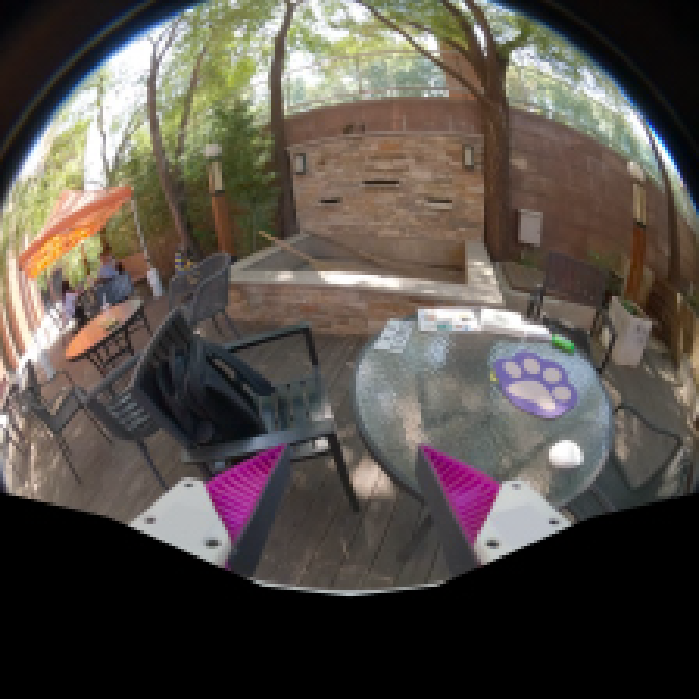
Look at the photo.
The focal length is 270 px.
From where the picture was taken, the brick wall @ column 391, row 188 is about 119 inches away.
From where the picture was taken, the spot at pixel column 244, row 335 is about 95 inches away.
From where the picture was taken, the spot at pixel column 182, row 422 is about 26 inches away.
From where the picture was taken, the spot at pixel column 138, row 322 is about 111 inches away.
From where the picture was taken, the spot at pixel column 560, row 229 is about 101 inches away.
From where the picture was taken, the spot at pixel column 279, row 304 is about 91 inches away.
